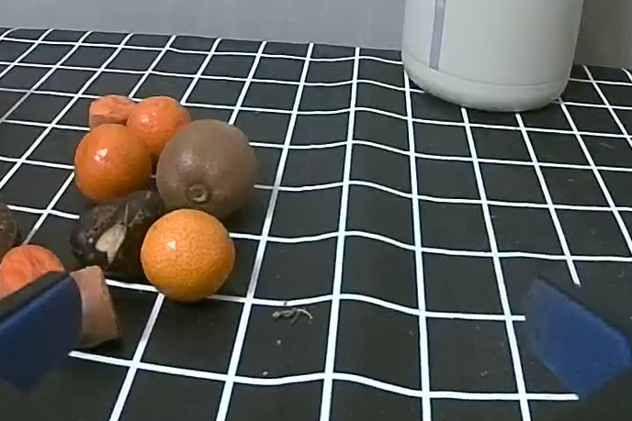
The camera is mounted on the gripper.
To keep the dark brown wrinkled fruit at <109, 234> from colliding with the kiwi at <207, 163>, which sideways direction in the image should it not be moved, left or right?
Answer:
right
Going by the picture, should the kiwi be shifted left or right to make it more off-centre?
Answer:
left
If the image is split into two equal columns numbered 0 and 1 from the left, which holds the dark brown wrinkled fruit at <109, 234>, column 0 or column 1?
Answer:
column 0
